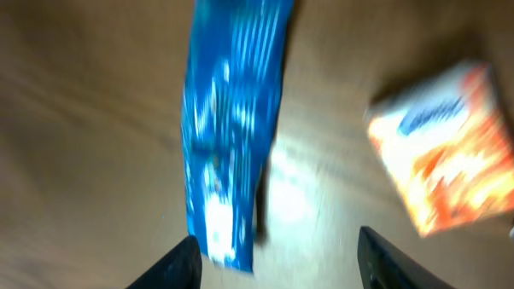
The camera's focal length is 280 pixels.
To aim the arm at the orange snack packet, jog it 3.1 inches right and 1.0 inches up.
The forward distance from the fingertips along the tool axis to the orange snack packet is 2.0 inches.
